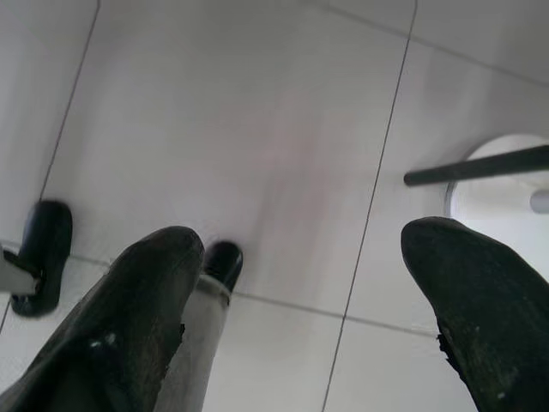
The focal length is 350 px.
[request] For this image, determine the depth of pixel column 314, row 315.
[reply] Roughly 25.0 in from the viewpoint.
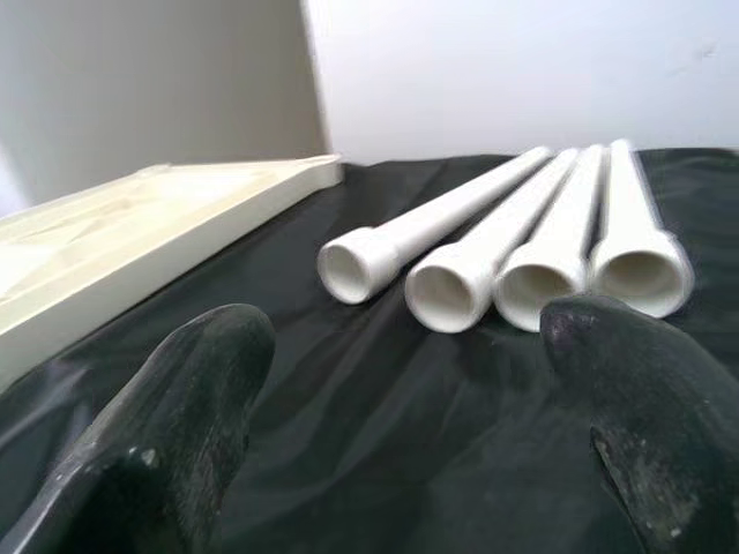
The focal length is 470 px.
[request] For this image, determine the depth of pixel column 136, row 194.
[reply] Roughly 28.7 in from the viewpoint.
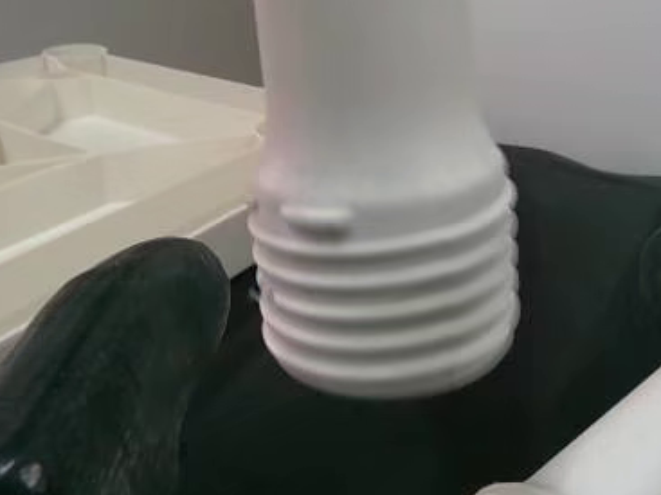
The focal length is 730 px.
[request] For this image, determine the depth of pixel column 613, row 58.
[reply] Roughly 19.7 in from the viewpoint.
